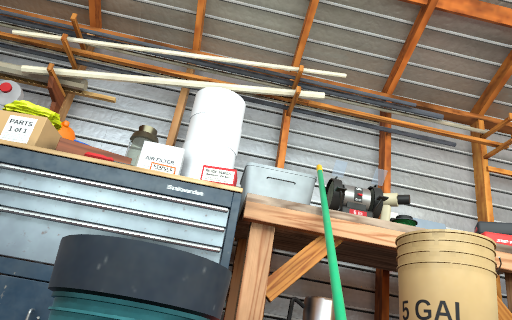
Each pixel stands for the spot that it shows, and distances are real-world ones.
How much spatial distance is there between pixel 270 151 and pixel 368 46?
2.865 ft

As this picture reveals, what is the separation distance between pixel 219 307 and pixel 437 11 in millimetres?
2204

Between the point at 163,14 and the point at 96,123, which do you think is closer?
the point at 96,123

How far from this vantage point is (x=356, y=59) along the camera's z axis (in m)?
2.54

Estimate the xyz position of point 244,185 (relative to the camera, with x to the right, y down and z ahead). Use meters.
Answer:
(-0.053, 0.117, 1.897)

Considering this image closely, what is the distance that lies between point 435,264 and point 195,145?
1049 millimetres

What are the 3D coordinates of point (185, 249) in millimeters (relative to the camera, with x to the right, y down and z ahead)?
(-232, 295, 1359)

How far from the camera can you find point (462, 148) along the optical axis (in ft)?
8.50

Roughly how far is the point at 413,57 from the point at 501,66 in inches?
20.50

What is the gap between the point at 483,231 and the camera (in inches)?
67.79

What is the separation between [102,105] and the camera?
2.32 meters

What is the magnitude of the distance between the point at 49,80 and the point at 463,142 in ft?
7.94

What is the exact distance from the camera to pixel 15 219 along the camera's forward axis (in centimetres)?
131.5

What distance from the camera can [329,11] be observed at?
2.36 metres

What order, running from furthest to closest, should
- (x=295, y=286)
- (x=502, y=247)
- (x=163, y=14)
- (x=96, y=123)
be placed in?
(x=163, y=14)
(x=96, y=123)
(x=295, y=286)
(x=502, y=247)

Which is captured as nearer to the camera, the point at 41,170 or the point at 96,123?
the point at 41,170

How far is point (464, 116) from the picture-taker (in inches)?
101.94

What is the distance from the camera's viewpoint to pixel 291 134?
2.44 m

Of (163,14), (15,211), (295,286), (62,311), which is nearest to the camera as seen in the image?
(62,311)

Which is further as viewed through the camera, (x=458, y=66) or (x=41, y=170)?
(x=458, y=66)

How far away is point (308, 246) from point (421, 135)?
50.81 inches

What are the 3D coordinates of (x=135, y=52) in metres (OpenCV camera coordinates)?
(-0.687, -0.613, 2.350)

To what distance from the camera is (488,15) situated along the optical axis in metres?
2.25
